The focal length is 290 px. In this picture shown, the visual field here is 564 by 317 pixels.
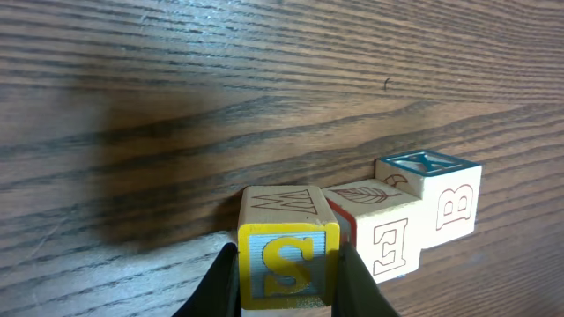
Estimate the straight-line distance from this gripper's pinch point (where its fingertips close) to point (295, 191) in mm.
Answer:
25

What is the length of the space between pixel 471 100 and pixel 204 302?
0.15 metres

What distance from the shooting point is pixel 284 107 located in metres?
0.11

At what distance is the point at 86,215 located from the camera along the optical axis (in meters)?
0.09

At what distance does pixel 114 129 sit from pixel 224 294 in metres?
0.06

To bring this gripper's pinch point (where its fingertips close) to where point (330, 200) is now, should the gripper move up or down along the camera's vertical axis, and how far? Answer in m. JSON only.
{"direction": "up", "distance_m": 0.018}

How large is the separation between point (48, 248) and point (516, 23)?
22.2 centimetres

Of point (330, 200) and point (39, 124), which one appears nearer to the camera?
point (39, 124)

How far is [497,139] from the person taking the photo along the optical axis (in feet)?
0.52

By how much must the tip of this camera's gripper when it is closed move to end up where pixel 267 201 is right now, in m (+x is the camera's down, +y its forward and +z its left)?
(-0.019, 0.003, 0.004)

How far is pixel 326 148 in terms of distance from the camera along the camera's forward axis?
0.12 meters

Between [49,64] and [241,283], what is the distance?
8.2cm

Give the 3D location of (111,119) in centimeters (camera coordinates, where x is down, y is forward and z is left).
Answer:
(-1.2, 8.7, 5.3)

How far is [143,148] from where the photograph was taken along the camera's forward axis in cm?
9.3

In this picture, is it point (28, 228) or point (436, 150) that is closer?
point (28, 228)

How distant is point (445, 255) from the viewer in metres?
0.17

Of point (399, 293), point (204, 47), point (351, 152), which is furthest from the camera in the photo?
point (399, 293)

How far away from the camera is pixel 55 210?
88 millimetres

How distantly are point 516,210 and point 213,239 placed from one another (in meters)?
0.19

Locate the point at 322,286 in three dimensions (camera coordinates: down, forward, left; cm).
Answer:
(3.8, 8.6, -1.2)

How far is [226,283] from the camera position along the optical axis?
0.232ft

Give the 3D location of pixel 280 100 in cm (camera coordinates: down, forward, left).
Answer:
(-2.2, 10.6, 0.1)

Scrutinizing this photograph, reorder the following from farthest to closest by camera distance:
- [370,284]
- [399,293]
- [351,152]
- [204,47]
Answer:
[399,293]
[351,152]
[204,47]
[370,284]

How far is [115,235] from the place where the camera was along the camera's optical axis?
96mm

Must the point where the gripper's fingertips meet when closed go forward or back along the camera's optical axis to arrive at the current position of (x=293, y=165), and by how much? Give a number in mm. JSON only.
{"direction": "forward", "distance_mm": 19}

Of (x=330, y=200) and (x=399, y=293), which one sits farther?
(x=399, y=293)
